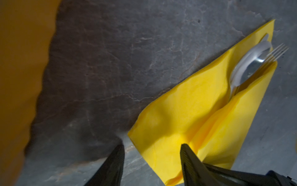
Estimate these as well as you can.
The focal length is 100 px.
[request] distance gripper fingertips→the spoon near (250, 67)? Roughly is fine.
[reply] 13cm
